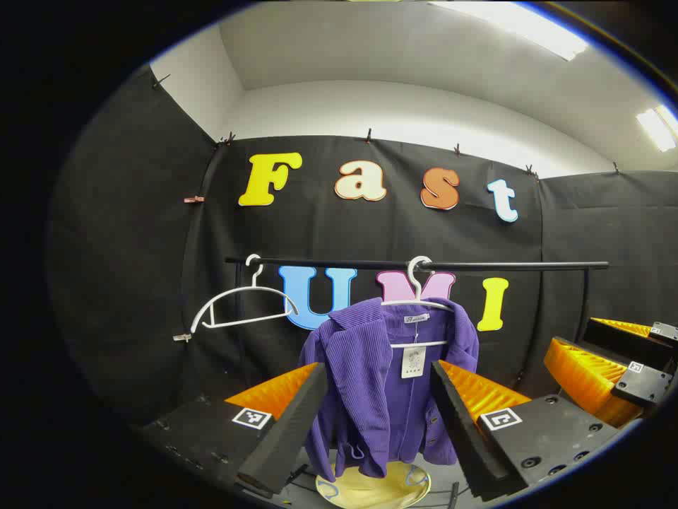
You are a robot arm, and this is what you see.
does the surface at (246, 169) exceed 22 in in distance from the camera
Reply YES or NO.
YES
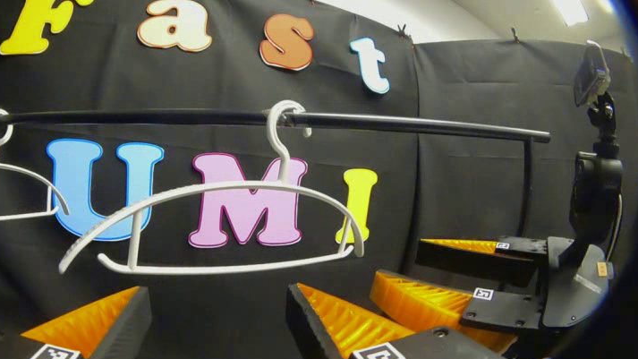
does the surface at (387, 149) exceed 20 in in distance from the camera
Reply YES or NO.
YES
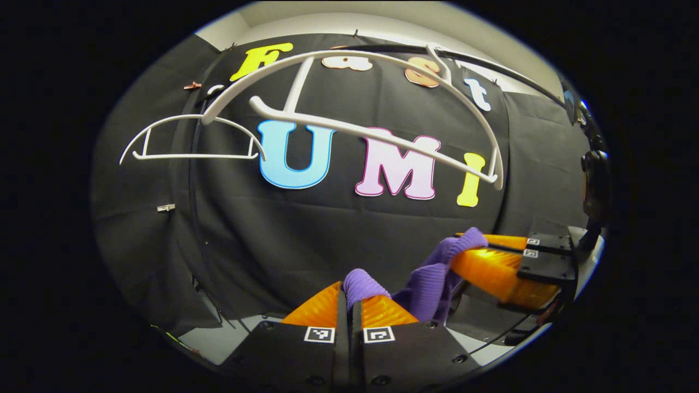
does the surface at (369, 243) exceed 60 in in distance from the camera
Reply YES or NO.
NO
